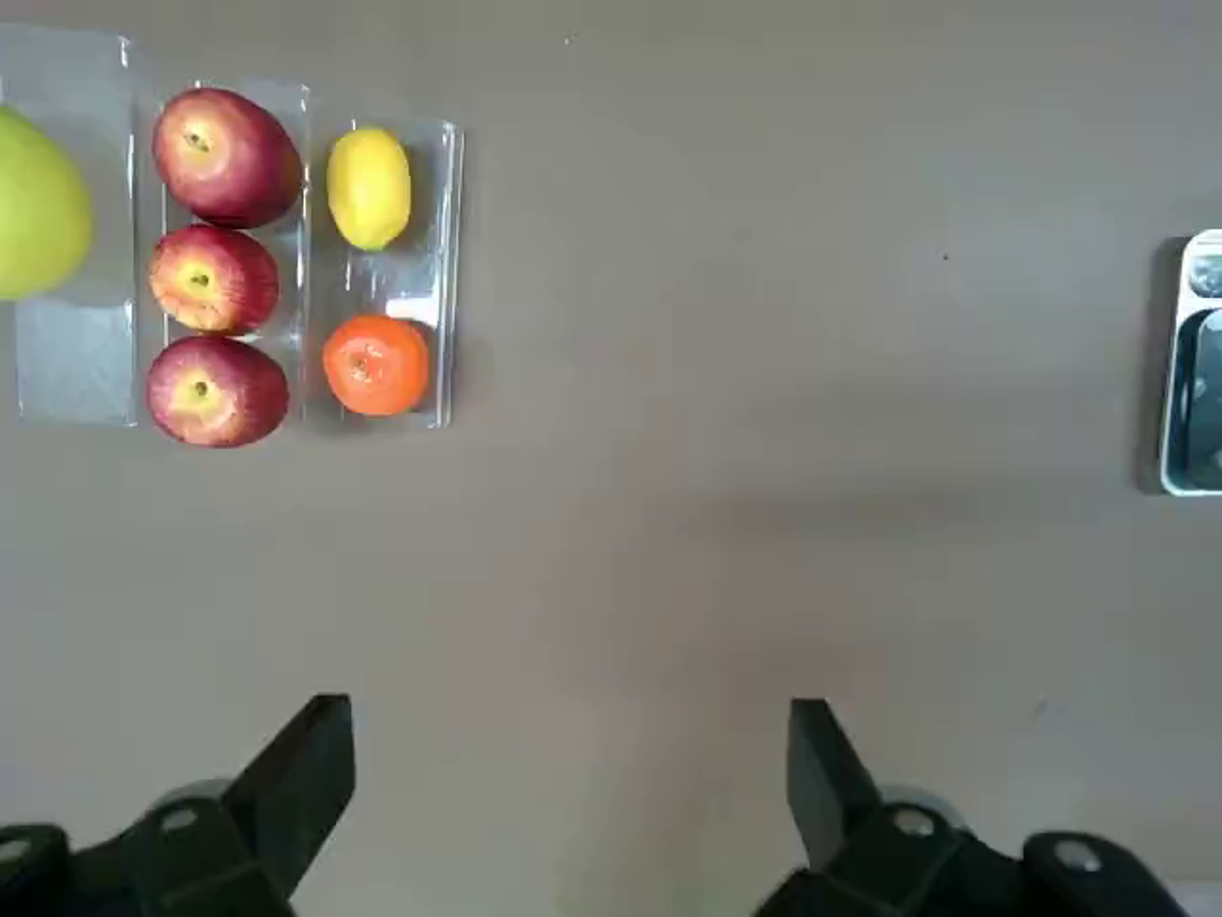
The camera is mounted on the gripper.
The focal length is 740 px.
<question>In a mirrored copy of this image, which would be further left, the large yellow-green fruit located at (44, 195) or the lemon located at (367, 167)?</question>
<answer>the lemon</answer>
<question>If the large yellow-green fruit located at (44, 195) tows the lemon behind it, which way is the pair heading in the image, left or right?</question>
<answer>left</answer>
